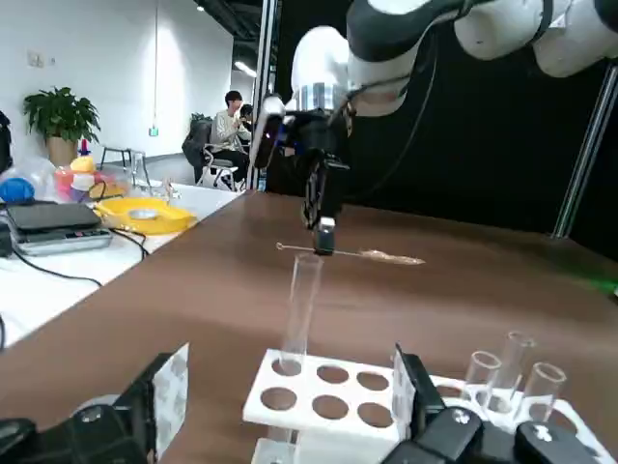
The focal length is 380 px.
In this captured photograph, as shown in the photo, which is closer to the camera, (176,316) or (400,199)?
(176,316)

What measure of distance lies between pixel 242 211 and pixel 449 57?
34.17 inches

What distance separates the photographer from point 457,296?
68.8cm

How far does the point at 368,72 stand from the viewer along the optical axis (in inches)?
20.67

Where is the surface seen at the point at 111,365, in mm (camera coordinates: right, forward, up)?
(-205, 383, -132)

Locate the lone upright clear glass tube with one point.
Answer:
[300, 308]

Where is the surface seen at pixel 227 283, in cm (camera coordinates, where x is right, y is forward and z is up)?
(-13.5, 60.9, -7.5)

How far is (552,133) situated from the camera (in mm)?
1276

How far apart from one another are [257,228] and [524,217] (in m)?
1.01

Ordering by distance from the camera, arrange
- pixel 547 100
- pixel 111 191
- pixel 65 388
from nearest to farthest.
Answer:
1. pixel 65 388
2. pixel 111 191
3. pixel 547 100

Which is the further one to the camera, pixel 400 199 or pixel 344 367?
pixel 400 199

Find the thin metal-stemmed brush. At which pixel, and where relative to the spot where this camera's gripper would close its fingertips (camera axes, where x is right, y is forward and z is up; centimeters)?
[385, 258], offset (17.6, 68.5, 0.3)

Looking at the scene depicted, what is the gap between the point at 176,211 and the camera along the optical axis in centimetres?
90.3

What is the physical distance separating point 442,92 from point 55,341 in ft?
4.28

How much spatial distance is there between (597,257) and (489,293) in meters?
0.65

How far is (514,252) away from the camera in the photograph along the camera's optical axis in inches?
41.43

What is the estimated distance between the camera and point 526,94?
49.46 inches

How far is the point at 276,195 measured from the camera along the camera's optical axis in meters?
1.40

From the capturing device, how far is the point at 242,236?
860 mm
